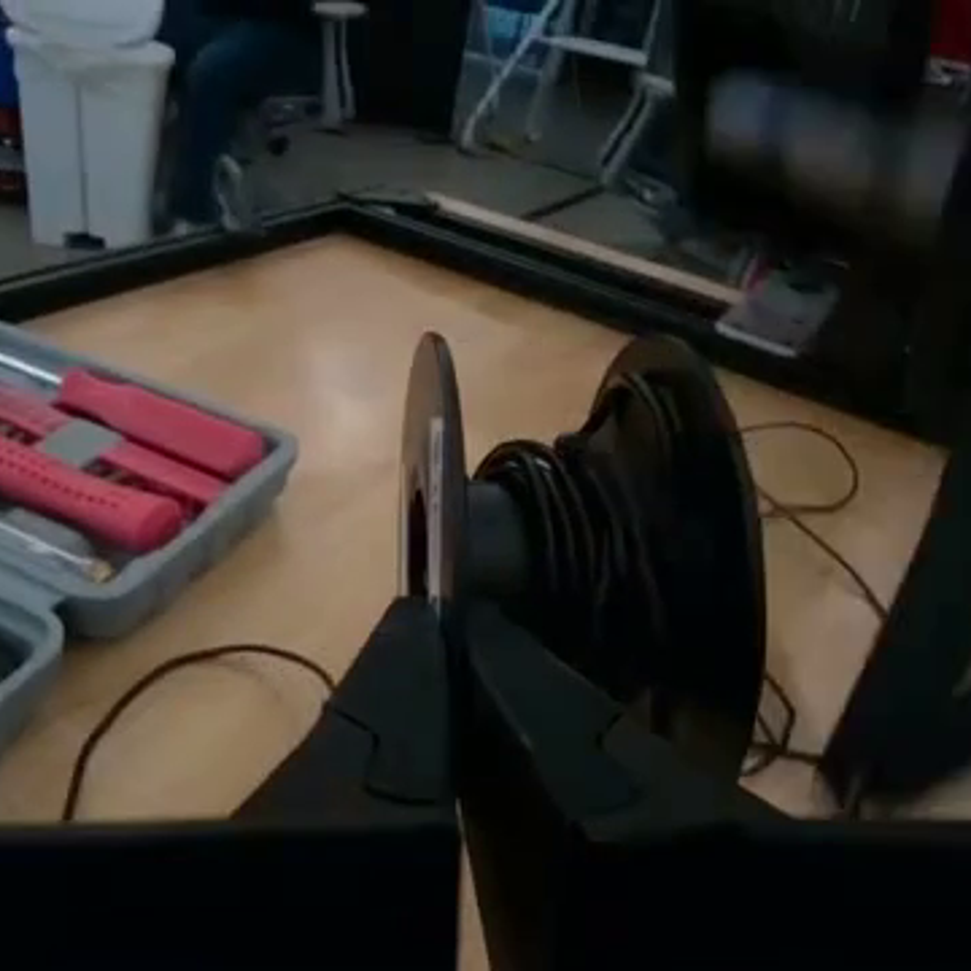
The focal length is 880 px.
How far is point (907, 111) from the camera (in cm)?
13.3
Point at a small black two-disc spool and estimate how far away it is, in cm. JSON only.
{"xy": [594, 530], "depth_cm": 12.9}
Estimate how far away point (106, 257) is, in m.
0.50
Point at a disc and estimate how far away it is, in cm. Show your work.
Pixel: (678, 440)
Edge pixels: (648, 562), (760, 544)
Size in the image = sqrt((760 - 648)**2 + (562 - 544)**2) = 113 px
Physical size ~ 1.6 cm
Depth = focal length * physical size / size in the image = 880 * 1.6 / 113 = 12.5 cm
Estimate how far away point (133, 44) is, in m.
2.36
